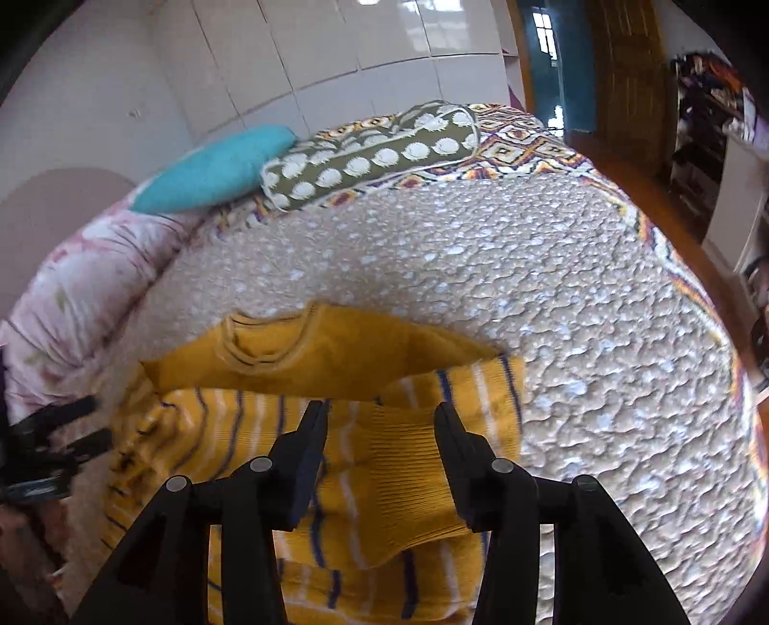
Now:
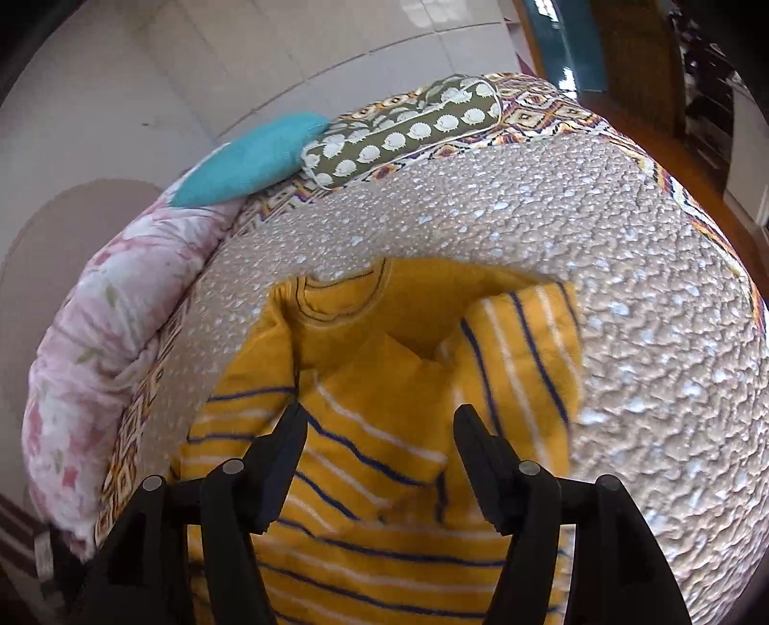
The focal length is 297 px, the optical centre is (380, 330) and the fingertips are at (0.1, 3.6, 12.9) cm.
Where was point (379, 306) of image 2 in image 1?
[300, 358]
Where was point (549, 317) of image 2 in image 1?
[484, 403]
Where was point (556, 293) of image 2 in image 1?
[498, 373]
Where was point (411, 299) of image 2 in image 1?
[333, 354]
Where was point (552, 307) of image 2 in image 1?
[490, 391]
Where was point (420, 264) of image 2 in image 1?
[350, 315]
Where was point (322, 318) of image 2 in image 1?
[244, 360]
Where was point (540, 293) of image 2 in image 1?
[477, 374]
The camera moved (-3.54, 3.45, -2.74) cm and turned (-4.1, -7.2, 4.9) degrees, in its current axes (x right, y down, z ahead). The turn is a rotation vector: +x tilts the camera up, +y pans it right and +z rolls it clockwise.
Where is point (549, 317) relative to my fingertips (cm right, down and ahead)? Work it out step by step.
In image 1: (484, 403)
Lens distortion: too large to triangulate
Depth ≈ 19.5 cm
Right of the camera ≈ 12.6 cm
Down from the camera ≈ -1.0 cm
From the fingertips = (right, down, depth) − fingertips = (12.6, -1.0, 19.5) − (0.1, 3.6, 12.9) = (12.5, -4.6, 6.6) cm
Would closing now pinch that exact spot? no
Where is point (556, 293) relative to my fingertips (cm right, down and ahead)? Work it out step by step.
In image 1: (498, 373)
Lens distortion: too large to triangulate
Depth ≈ 20.2 cm
Right of the camera ≈ 13.8 cm
Down from the camera ≈ -2.9 cm
From the fingertips = (right, down, depth) − fingertips = (13.8, -2.9, 20.2) − (0.1, 3.6, 12.9) = (13.7, -6.5, 7.3) cm
Would closing now pinch that exact spot? no
